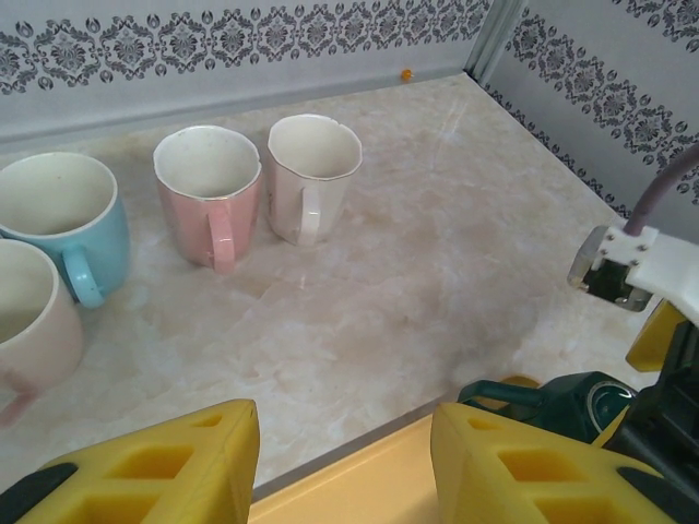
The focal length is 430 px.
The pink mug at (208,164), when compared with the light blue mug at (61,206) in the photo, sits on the right.
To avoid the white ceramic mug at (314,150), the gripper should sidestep right.
